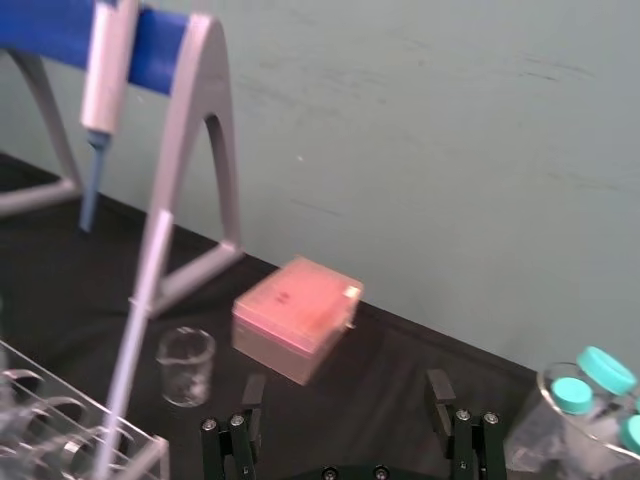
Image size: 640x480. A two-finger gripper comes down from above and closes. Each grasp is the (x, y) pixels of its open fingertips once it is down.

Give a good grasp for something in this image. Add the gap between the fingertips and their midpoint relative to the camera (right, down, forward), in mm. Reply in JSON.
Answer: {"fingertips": [[146, 374], [225, 369]], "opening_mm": 60, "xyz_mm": [-110, 101, 316]}

